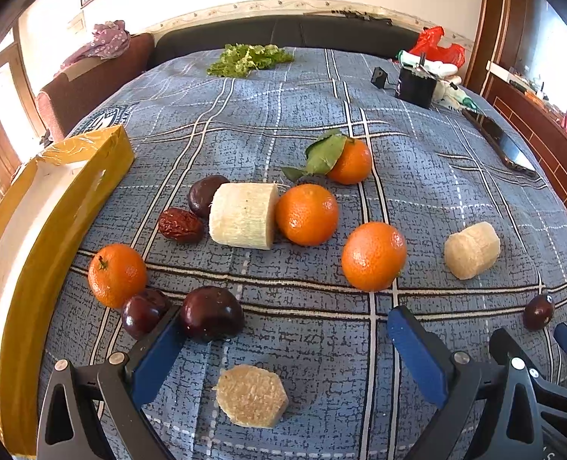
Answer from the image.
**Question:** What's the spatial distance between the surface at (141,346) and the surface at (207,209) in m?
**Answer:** 0.087

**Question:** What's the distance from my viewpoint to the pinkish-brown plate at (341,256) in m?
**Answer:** not found

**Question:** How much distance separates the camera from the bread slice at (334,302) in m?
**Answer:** bread slice not found

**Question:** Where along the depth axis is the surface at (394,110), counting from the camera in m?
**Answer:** 0.228

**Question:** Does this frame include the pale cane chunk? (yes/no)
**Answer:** yes

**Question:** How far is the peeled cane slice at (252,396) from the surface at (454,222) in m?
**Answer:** 0.174

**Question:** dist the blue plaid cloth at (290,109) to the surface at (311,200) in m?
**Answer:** 0.154

